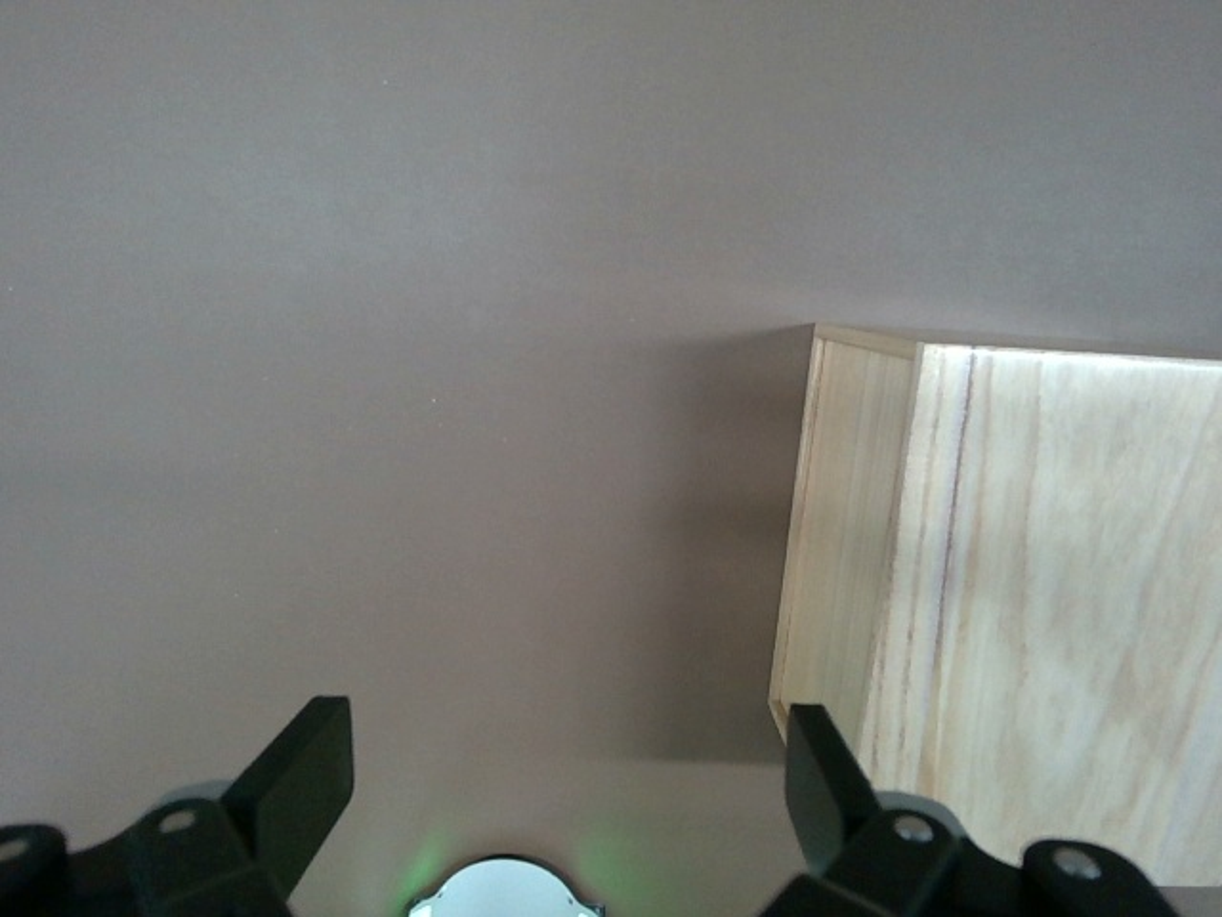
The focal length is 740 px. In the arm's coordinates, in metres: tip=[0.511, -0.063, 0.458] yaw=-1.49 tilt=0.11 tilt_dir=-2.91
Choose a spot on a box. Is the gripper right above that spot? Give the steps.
Box: at (1012, 595)
Going straight down, the gripper lands at: (595, 433)
Error right in the picture ~ 0.246 m
Error up in the picture ~ -0.070 m
Picture right, in the arm's axes = (cos(yaw), sin(yaw)) = (cos(-1.49), sin(-1.49)) = (0.081, -0.997)
Picture up, in the arm's axes = (-sin(yaw), cos(yaw)) = (0.997, 0.081)
Move = error right * picture right + error up * picture up = 0.246 * (0.081, -0.997) + (-0.070) * (0.997, 0.081) = (-0.050, -0.251) m
Target = tip + move = (0.511, -0.063) + (-0.050, -0.251) = (0.461, -0.314) m
Length of the move = sqrt((-0.050)**2 + (-0.251)**2) = 0.256 m
Lined up (within 0.02 m)? 0.256 >= 0.02, so no
